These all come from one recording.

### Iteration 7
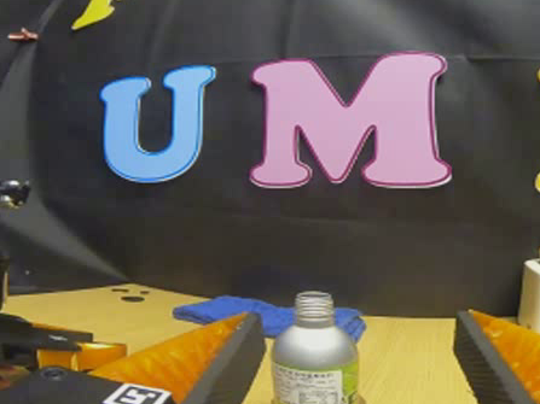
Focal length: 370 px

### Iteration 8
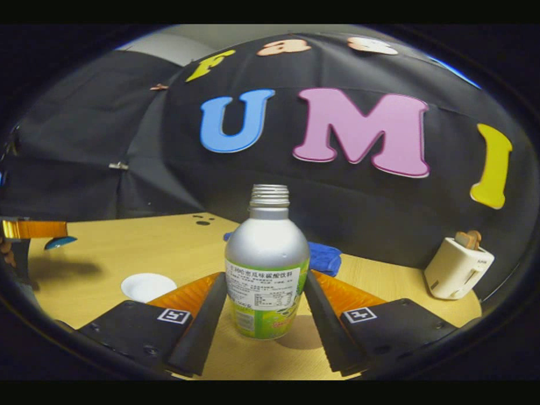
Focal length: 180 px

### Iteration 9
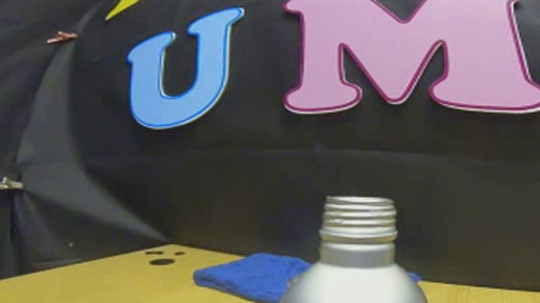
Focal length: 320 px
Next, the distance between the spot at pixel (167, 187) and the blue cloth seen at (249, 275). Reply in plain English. My estimate is 14.4 inches.
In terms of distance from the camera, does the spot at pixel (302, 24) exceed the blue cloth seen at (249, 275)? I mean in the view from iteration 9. Yes.
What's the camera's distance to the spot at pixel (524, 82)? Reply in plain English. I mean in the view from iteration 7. It's 19.4 inches away.
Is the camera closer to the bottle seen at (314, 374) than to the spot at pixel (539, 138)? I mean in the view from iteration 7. Yes.
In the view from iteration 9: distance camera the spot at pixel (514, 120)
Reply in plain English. Around 13.0 inches.
